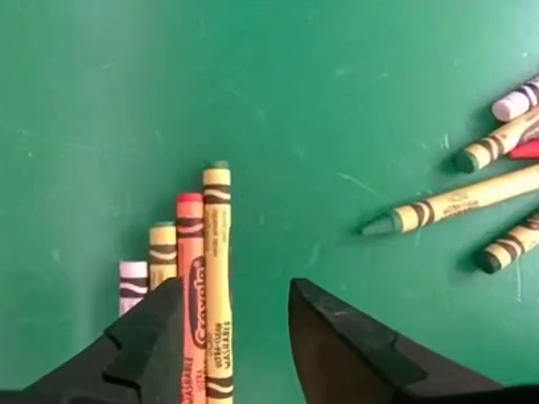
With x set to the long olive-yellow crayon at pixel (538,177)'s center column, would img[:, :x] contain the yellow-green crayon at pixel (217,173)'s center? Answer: Yes.
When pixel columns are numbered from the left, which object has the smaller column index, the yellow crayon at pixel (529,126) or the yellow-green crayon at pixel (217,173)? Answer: The yellow-green crayon.
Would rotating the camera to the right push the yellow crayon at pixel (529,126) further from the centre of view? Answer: No.
